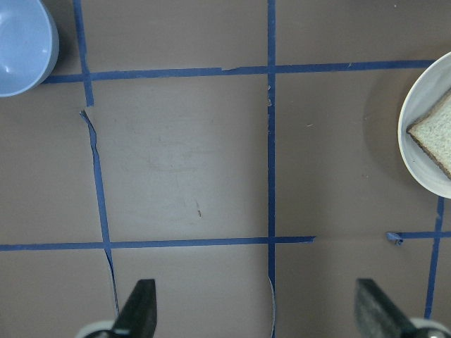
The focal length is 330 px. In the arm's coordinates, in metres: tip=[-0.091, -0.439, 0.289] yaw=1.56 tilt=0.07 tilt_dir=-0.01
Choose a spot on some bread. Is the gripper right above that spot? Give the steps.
Bread: at (431, 130)
Spot straight below the gripper: (237, 173)
Offset right in the picture ≈ 0.249 m
Offset up in the picture ≈ 0.055 m
Picture right, in the arm's axes = (cos(yaw), sin(yaw)) = (cos(1.56), sin(1.56)) = (0.011, 1.000)
Picture up, in the arm's axes = (-sin(yaw), cos(yaw)) = (-1.000, 0.011)
Move = offset right × picture right + offset up × picture up = 0.249 × (0.011, 1.000) + 0.055 × (-1.000, 0.011) = (-0.052, 0.250) m
Goal = tip + move = (-0.091, -0.439) + (-0.052, 0.250) = (-0.143, -0.189) m
Length of the move = √((-0.052)² + 0.250²) = 0.255 m
Lined up (within 0.02 m)? 0.255 ≥ 0.02, so no
